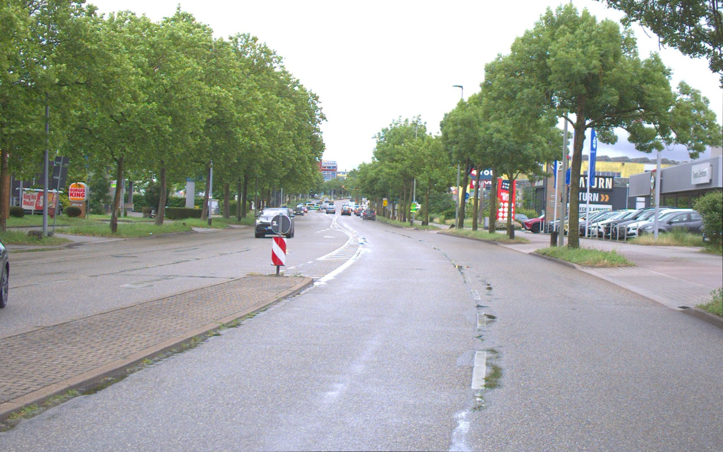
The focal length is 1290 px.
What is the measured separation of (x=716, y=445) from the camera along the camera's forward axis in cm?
871

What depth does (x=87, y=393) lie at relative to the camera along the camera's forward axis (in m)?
10.2

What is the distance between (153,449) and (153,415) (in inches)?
49.6

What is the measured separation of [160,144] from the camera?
6733cm

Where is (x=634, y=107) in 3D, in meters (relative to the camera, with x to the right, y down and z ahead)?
(9.24, -3.78, 43.25)

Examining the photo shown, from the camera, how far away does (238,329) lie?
15.6 metres

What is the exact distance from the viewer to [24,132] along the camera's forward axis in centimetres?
5115

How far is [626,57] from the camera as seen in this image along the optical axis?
41510 millimetres

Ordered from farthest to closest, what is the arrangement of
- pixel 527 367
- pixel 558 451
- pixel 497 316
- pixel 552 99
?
pixel 552 99 → pixel 497 316 → pixel 527 367 → pixel 558 451

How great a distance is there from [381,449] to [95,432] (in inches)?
76.5

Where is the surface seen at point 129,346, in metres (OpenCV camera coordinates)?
(-2.34, 1.27, 13.16)

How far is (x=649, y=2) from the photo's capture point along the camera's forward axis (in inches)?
836

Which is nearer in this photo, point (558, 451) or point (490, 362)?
point (558, 451)

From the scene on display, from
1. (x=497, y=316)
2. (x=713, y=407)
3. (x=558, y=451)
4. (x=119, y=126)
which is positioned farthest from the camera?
(x=119, y=126)

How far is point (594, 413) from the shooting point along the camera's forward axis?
32.4 ft

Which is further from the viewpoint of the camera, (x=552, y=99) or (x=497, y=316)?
(x=552, y=99)

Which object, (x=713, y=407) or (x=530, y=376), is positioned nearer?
(x=713, y=407)

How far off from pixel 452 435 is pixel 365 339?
650 centimetres

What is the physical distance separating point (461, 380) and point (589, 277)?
2009 centimetres

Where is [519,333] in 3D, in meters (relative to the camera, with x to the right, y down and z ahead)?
(2.03, 1.41, 16.36)

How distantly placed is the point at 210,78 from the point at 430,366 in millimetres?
50384

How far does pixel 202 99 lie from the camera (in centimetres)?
6156

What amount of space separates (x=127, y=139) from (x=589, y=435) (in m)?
53.6
